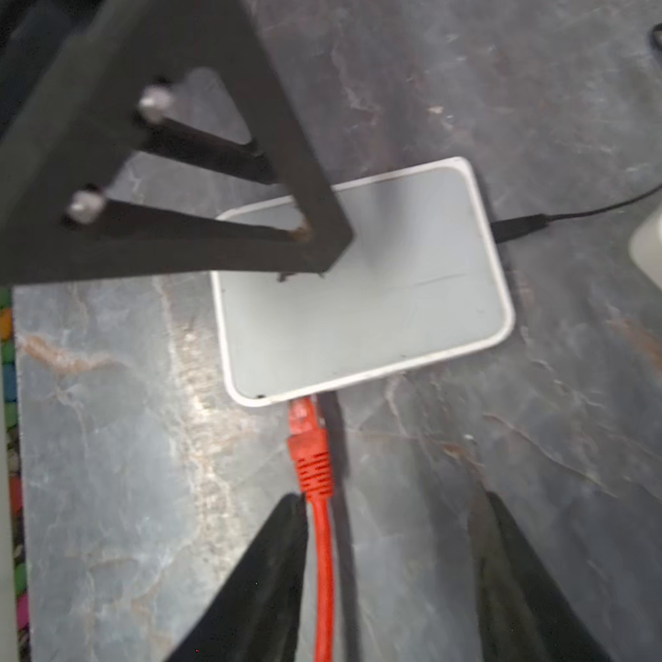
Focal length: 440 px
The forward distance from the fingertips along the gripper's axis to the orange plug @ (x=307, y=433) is 5.1 centimeters.
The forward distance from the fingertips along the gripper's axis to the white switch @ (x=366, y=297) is 7.5 centimeters.
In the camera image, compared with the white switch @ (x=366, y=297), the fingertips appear lower.
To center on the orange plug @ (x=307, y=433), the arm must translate left.
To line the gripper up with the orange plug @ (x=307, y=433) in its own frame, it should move 2.7 centimeters left and 3.0 centimeters down.
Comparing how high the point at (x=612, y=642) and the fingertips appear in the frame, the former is lower.
